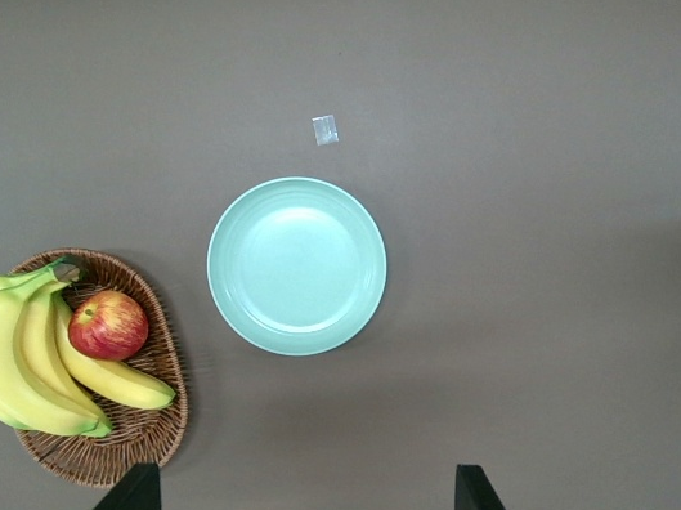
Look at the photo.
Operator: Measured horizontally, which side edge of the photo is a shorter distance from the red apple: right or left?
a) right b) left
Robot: b) left
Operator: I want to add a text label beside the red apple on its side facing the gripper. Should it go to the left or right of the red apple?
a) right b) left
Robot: a) right
